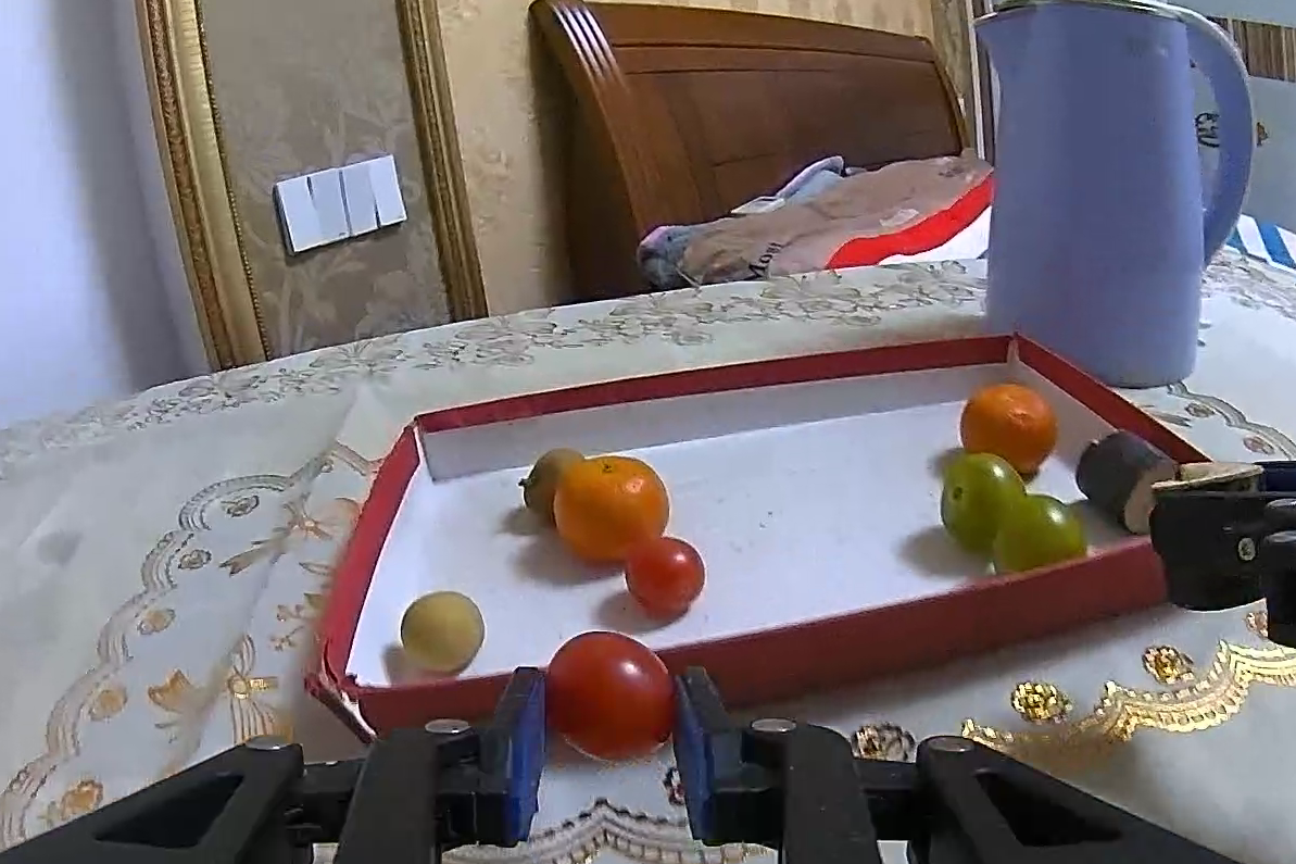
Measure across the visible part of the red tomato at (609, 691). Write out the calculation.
Real span ~ 2.4 cm
Opposite edges: (609, 633), (609, 759)
Span in pixels = 759 - 633 = 126 px
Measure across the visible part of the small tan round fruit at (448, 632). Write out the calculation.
Real span ~ 2.8 cm
Opposite edges: (400, 632), (483, 632)
Span in pixels = 483 - 400 = 83 px
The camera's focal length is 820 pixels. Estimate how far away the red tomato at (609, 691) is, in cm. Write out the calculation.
Depth = focal length * real span / span in pixels = 820 * 2.4 / 126 = 15.6 cm
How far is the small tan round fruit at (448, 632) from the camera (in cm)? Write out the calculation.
Depth = focal length * real span / span in pixels = 820 * 2.8 / 83 = 27.7 cm
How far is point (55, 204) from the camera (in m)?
0.75
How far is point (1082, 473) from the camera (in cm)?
29.9
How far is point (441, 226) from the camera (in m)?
1.09
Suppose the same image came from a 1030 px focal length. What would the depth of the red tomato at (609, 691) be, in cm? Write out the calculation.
Depth = focal length * real span / span in pixels = 1030 * 2.4 / 126 = 19.6 cm
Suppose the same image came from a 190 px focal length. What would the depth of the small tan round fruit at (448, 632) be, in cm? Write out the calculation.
Depth = focal length * real span / span in pixels = 190 * 2.8 / 83 = 6.4 cm
